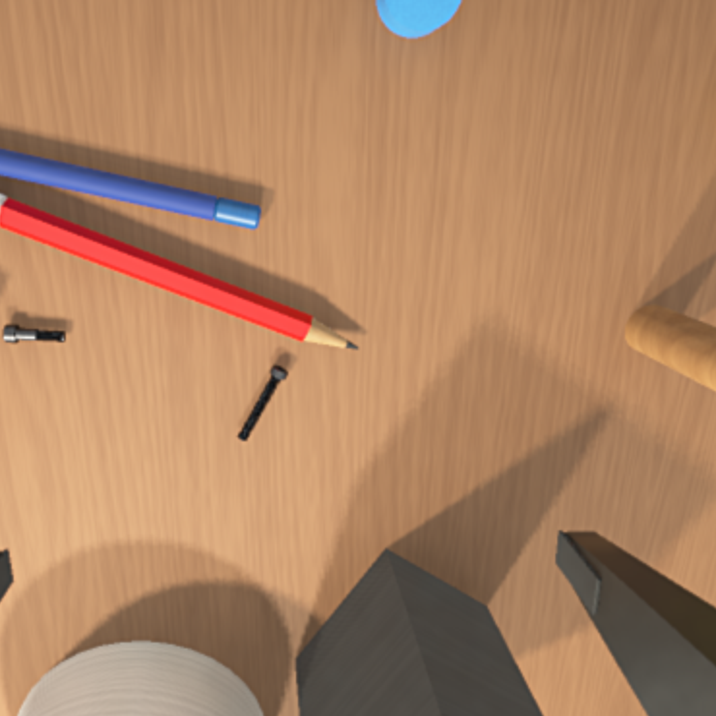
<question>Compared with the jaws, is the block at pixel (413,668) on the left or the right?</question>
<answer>right</answer>
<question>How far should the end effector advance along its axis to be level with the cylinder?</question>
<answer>about 7.3 centimetres</answer>
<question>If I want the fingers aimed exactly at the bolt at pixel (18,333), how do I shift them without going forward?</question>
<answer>left: 8.5 centimetres / up: 1.6 centimetres</answer>
